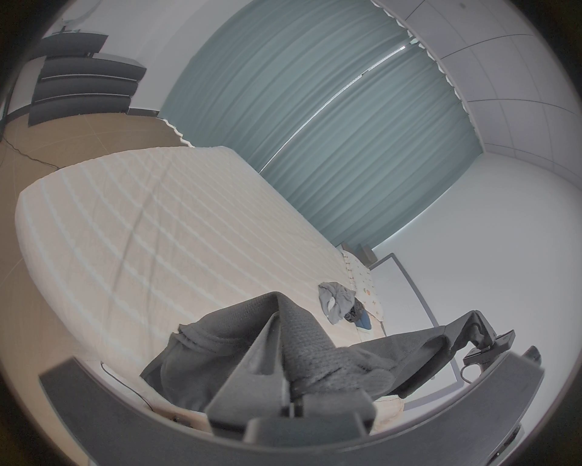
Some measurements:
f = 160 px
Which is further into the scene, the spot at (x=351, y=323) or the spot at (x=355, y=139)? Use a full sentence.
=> Between the spot at (x=351, y=323) and the spot at (x=355, y=139), the greater distance from the camera belongs to the spot at (x=355, y=139).
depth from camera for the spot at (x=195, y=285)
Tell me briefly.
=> The depth of the spot at (x=195, y=285) is 0.375 meters.
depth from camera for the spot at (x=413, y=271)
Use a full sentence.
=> The spot at (x=413, y=271) lies at roughly 1.281 meters from the camera.
